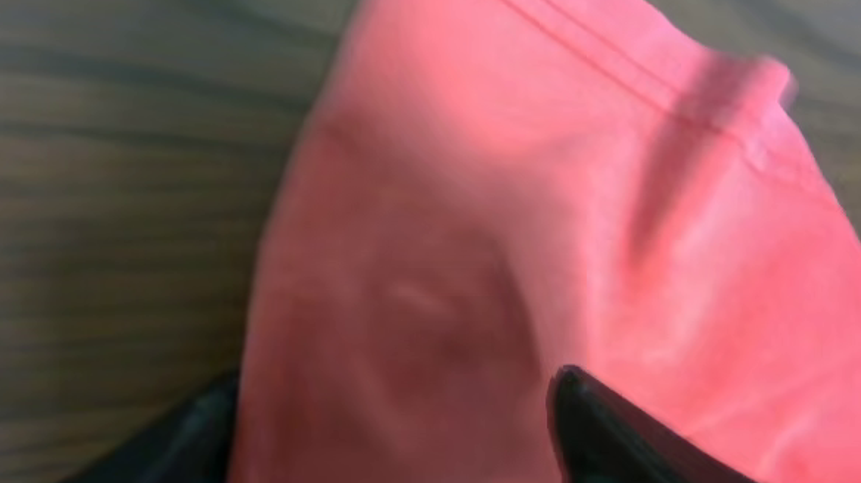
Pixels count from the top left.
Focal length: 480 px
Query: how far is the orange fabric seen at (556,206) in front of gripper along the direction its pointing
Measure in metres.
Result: 0.048 metres along the approach axis.
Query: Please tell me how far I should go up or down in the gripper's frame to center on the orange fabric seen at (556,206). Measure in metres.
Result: Should be 0.019 metres up.
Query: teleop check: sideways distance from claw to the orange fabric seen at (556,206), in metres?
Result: 0.042 metres to the right to line up with the orange fabric seen at (556,206).
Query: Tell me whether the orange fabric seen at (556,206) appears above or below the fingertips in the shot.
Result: In the shot, the orange fabric seen at (556,206) is above the fingertips.
